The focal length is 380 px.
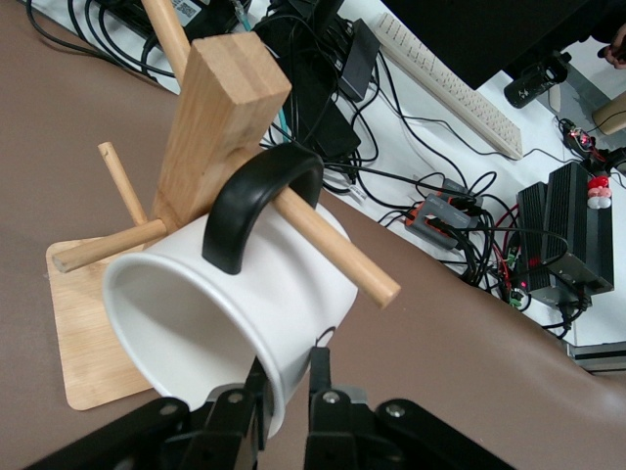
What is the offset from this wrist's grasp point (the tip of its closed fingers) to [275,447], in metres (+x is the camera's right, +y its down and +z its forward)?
(-0.034, 0.163, 0.242)

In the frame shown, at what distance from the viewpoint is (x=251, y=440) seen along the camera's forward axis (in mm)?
117

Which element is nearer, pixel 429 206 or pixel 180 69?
pixel 180 69

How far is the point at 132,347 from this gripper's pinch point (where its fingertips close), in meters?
0.09

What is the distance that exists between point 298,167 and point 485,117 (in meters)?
0.85

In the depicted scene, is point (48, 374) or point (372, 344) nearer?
point (48, 374)

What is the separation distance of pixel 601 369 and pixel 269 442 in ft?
2.04

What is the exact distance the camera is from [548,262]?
65.6 cm

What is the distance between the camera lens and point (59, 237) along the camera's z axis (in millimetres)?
383

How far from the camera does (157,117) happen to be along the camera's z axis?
48.4 centimetres

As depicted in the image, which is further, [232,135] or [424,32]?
[424,32]

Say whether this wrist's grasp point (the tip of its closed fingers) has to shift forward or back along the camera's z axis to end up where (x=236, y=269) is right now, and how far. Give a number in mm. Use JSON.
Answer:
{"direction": "back", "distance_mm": 28}

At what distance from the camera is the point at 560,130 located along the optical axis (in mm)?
1078

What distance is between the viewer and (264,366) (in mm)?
136

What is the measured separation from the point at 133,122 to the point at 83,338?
0.861 ft

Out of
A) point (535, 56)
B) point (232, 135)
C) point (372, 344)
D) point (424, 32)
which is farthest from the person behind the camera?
point (535, 56)

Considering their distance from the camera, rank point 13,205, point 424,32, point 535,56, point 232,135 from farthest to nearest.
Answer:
point 535,56
point 424,32
point 13,205
point 232,135

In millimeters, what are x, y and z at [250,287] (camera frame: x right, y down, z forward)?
(-24, 18, 139)

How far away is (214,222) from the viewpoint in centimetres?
13.0

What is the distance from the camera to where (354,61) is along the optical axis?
67.3 cm

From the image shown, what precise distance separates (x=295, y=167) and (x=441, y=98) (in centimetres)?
79.2

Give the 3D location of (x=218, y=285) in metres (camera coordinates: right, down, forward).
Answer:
(-0.034, 0.016, 0.132)

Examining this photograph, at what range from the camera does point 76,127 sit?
0.43 m

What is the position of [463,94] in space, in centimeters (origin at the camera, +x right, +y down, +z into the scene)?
(32.8, -32.2, 84.0)

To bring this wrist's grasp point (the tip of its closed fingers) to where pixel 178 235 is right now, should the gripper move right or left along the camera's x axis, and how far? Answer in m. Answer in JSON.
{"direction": "left", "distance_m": 0.045}

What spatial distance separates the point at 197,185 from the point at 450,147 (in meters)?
0.73

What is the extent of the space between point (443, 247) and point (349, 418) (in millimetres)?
586
